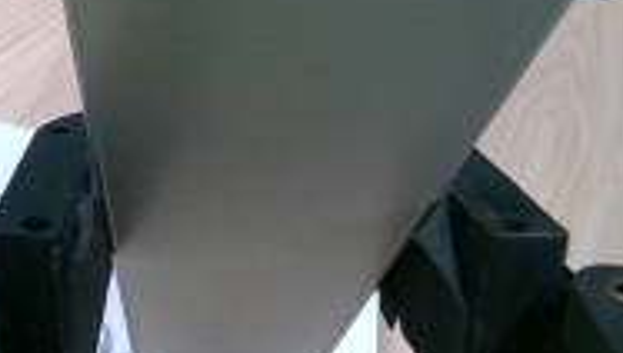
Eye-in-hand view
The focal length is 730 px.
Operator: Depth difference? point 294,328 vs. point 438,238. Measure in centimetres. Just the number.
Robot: 2.1
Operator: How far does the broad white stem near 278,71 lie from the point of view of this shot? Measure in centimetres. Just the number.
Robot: 6.3
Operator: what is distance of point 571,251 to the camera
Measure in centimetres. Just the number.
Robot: 29.1
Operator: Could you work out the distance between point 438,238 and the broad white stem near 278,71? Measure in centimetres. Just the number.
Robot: 3.7
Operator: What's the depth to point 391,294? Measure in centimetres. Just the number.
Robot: 10.2
